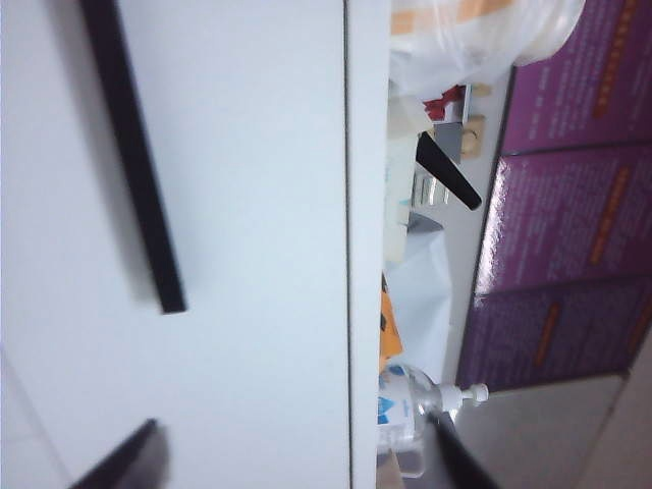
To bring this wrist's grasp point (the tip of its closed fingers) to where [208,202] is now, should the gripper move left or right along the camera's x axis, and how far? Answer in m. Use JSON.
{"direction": "left", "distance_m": 0.053}

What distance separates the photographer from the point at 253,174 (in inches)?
8.77

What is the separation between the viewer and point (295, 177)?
0.743 ft

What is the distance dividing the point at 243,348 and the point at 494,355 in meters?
1.30

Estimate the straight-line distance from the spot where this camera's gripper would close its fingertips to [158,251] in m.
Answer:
0.15

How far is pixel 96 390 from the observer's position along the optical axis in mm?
277

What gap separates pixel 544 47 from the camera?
0.29 m

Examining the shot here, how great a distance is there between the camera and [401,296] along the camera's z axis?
67.6 cm

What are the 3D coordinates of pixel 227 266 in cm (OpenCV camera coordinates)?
(-5.7, 1.1, 24.7)

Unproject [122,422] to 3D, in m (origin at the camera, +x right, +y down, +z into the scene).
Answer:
(-0.134, 0.112, 0.294)

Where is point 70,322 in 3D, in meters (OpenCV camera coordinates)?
(-0.142, 0.041, 0.250)

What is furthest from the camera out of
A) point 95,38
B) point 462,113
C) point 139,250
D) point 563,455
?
point 563,455

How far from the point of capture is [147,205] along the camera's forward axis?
209 millimetres

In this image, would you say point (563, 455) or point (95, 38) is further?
point (563, 455)

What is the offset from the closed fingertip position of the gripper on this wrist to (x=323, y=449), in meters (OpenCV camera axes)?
(0.001, 0.112, 0.245)

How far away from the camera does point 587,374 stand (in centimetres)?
154.4

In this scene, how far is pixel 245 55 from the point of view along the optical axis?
19.5 cm

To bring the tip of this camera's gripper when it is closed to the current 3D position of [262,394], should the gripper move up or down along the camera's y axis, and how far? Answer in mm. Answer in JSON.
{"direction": "down", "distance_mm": 59}

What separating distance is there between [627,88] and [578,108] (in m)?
0.12

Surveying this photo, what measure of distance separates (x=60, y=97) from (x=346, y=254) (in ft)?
0.50

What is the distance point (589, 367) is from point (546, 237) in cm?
57.6

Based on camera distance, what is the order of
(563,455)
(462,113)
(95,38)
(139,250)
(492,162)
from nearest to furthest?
1. (95,38)
2. (139,250)
3. (462,113)
4. (492,162)
5. (563,455)

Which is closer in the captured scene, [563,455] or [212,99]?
[212,99]

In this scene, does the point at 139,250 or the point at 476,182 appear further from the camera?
the point at 476,182

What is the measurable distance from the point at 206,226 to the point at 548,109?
3.360ft

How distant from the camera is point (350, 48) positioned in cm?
19.9

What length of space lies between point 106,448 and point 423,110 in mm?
306
